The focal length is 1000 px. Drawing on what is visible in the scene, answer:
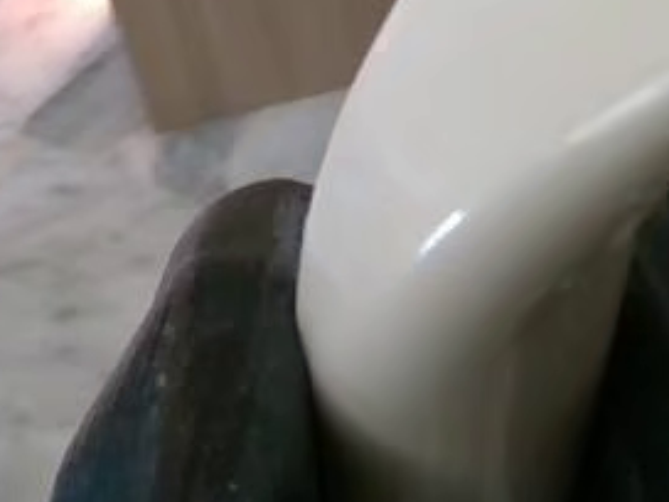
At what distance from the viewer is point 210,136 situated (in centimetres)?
128.0

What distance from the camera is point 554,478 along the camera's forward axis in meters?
0.070

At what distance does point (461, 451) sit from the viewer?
6.4 centimetres

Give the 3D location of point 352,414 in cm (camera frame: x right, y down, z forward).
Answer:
(0.1, 1.0, 6.5)

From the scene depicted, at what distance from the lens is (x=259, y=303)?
2.74 inches

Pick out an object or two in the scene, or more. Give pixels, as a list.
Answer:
- dustpan handle (635,30)

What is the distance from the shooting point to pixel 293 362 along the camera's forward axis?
0.218 feet

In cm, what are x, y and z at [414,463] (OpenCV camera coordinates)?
(0.5, 1.4, 6.6)

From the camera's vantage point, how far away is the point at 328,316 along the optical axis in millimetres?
64

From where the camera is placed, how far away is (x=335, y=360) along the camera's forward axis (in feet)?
0.208

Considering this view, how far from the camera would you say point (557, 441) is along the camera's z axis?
67 millimetres
